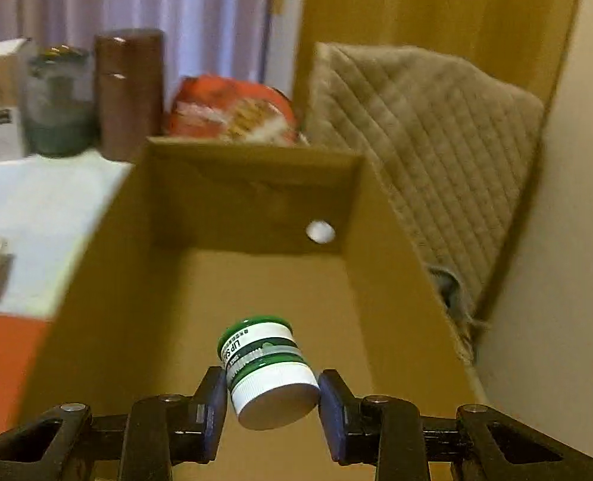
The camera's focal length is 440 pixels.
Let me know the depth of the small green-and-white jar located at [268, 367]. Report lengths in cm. 12.1 cm
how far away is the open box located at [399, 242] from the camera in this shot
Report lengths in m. 0.315 m
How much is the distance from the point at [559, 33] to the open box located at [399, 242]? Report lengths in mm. 667 mm
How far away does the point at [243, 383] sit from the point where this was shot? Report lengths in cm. 12.0 cm
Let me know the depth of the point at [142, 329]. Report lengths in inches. 14.4 in
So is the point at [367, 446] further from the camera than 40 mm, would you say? yep
